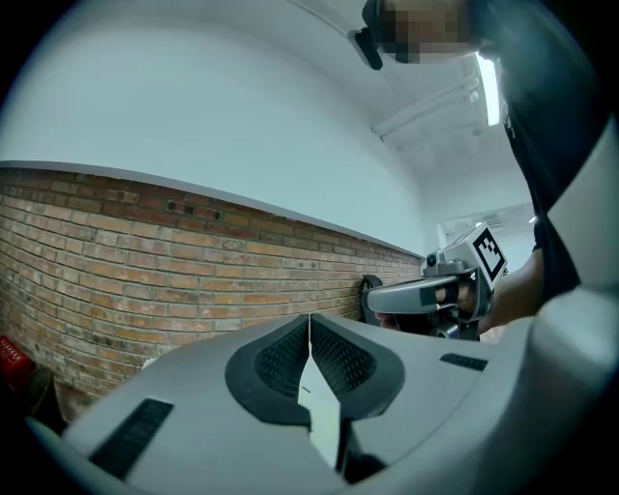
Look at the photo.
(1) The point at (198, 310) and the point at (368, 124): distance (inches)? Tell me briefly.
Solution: Roughly 87.9 in in a straight line.
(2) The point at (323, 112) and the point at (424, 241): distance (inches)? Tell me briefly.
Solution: Roughly 97.1 in in a straight line.
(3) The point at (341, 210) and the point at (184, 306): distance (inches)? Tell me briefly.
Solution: Roughly 35.7 in in a straight line.
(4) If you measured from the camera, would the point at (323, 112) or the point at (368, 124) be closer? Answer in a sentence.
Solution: It's the point at (323, 112).
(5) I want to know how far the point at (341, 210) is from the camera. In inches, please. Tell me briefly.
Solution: Looks like 32.9 in.
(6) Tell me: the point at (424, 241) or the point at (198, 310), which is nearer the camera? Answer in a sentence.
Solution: That would be the point at (198, 310).
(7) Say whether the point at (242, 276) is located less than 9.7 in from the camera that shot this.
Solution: no
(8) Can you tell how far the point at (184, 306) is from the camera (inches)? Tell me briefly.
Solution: Roughly 17.6 in from the viewpoint.
